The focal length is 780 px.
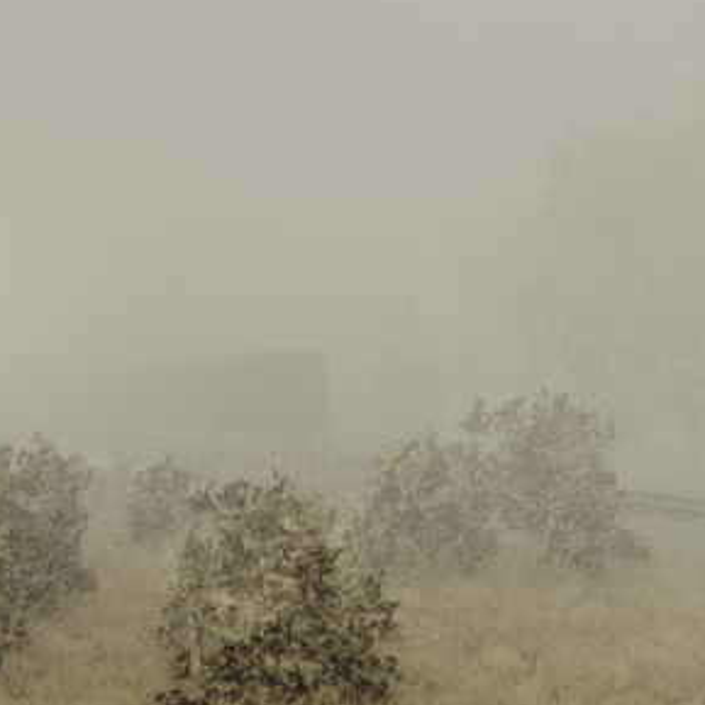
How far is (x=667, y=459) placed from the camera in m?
32.5

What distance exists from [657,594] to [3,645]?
9720mm

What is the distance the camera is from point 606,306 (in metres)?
31.5

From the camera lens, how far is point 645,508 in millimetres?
19650

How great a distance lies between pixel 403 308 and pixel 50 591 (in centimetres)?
2994

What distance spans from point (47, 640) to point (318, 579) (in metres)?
4.76

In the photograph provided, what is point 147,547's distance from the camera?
17.1m

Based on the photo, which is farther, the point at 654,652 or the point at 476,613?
the point at 476,613

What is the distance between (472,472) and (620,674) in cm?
597

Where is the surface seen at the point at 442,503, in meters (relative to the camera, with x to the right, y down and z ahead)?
(1.56, 2.67, 14.76)

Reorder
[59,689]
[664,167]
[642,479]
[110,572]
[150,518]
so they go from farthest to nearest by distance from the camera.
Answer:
[664,167] > [642,479] > [150,518] > [110,572] > [59,689]

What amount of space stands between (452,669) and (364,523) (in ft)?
17.1

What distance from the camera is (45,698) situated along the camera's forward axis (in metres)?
9.67

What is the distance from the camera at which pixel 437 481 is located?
1572cm

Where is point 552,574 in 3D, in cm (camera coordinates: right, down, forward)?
(353, 393, 1504)

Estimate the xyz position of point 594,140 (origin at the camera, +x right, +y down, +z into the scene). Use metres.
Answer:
(9.30, -8.44, 30.81)

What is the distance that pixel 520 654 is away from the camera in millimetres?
11209

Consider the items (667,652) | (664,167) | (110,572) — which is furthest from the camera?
(664,167)

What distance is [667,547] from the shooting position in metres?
16.7

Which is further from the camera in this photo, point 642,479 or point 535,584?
point 642,479

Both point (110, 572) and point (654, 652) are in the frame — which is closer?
point (654, 652)
